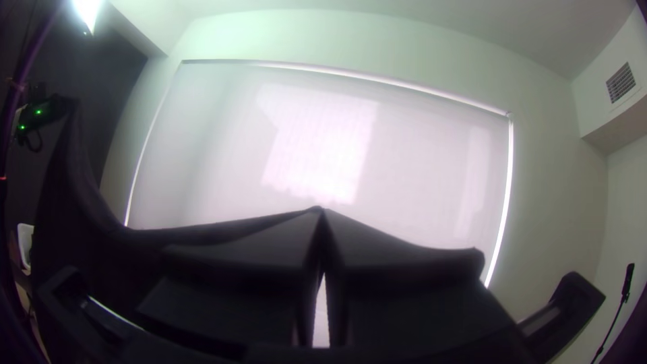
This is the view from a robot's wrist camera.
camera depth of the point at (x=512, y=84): 80 cm
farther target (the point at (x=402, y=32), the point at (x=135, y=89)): The point at (x=135, y=89)
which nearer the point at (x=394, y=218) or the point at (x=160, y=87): The point at (x=394, y=218)
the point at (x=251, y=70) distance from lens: 105 cm
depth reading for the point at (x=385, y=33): 97 cm
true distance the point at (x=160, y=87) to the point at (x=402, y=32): 146 cm
